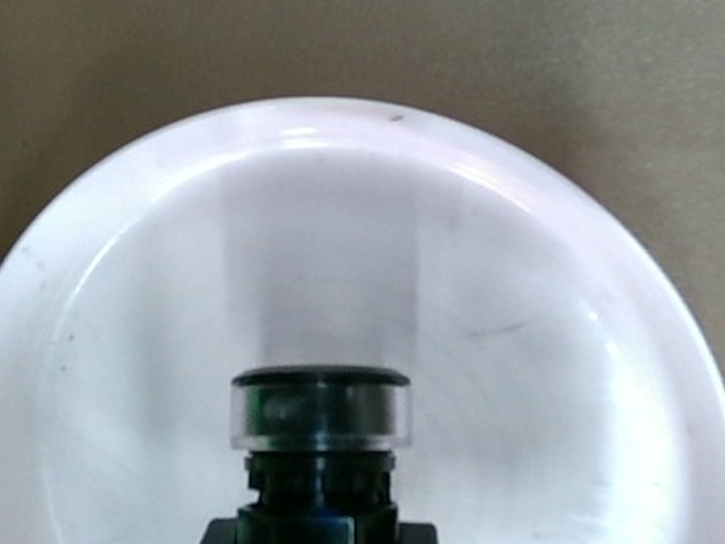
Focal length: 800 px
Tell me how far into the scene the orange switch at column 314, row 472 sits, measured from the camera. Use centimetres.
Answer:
That's 14.0 centimetres.
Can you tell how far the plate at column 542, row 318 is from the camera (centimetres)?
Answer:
The plate at column 542, row 318 sits about 18.3 centimetres away.
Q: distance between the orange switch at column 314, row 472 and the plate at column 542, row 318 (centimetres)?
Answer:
Around 7.0 centimetres, point to point.
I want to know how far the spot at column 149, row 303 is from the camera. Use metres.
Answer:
It's roughly 0.197 metres from the lens.
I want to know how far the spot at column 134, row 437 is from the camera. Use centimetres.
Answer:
The depth is 20.5 centimetres.
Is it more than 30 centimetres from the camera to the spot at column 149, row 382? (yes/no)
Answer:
No.
